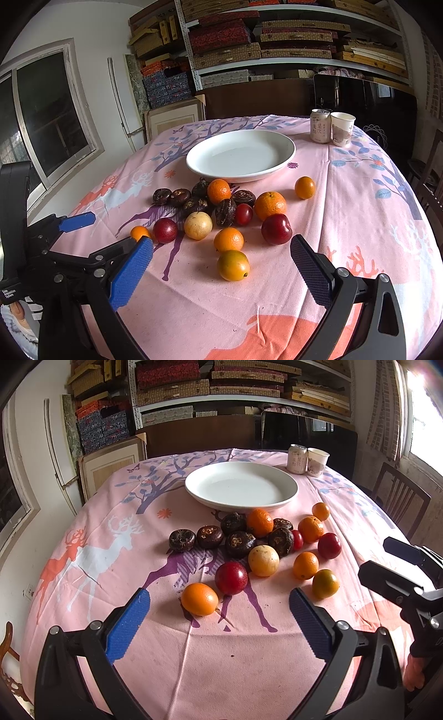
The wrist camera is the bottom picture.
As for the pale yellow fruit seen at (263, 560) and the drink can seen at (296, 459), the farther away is the drink can.
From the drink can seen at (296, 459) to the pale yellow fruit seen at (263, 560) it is 409 mm.
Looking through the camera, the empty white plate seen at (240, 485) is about 397 mm away.
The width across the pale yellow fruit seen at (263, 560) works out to 40 mm.
